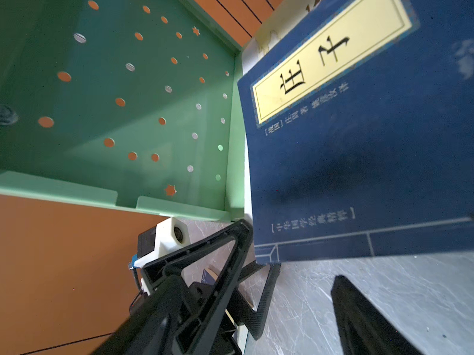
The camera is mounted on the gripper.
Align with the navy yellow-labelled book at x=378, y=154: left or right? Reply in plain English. The navy yellow-labelled book at x=378, y=154 is positioned to the gripper's right.
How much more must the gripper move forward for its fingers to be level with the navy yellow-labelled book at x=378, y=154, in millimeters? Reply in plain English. The forward offset of the navy yellow-labelled book at x=378, y=154 from the gripper's fingertips along the tool axis is 22 millimeters.
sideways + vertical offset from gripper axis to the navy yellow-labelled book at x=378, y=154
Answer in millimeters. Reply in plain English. The alignment correction needed for the navy yellow-labelled book at x=378, y=154 in the gripper's frame is 54 millimeters right and 55 millimeters up.
